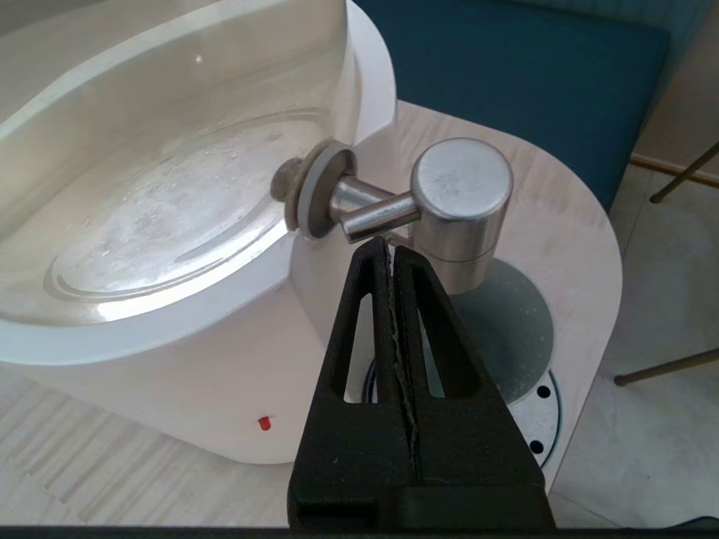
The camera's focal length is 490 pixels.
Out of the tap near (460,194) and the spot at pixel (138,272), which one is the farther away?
spot at pixel (138,272)
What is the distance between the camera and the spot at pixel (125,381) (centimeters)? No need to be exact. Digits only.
16
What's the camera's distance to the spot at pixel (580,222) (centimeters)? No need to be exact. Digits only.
43
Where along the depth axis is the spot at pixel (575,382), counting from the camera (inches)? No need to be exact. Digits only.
14
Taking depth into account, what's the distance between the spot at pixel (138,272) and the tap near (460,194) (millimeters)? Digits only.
104
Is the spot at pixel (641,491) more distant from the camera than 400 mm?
yes
